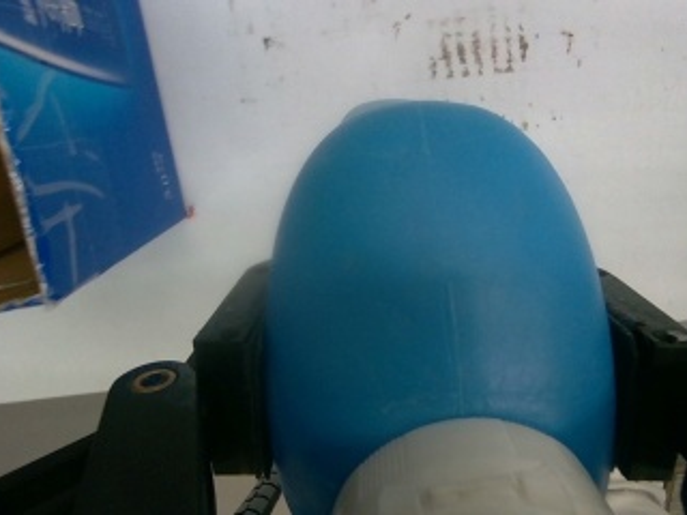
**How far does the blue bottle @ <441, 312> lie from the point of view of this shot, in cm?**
6.7 cm

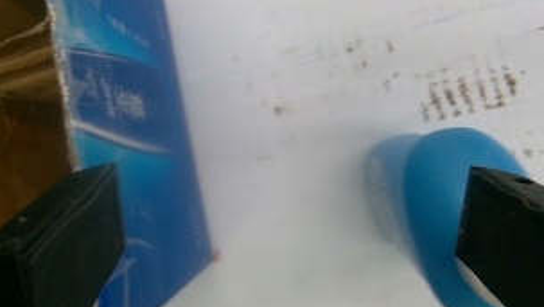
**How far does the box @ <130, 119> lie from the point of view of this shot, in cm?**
23.0 cm

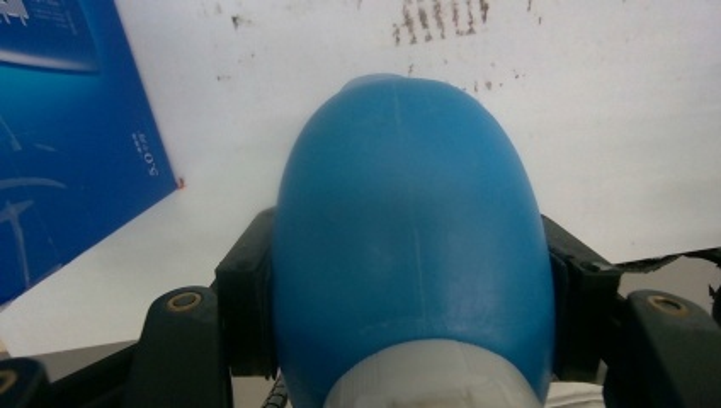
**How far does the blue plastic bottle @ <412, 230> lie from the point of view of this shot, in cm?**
6.9 cm

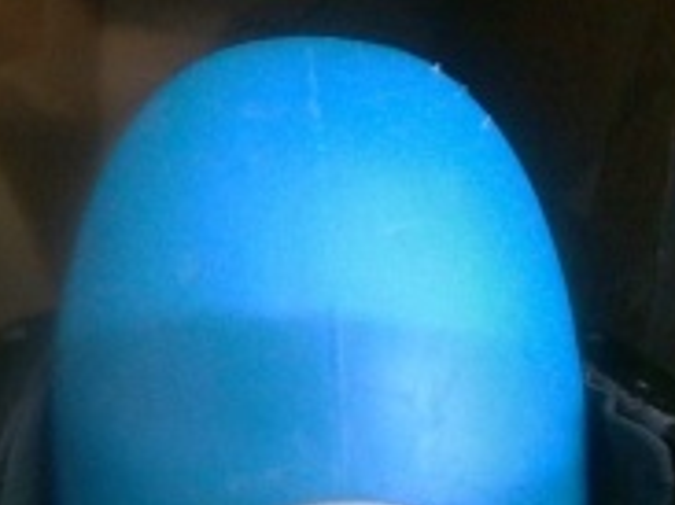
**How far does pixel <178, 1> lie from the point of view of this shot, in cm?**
21.5 cm

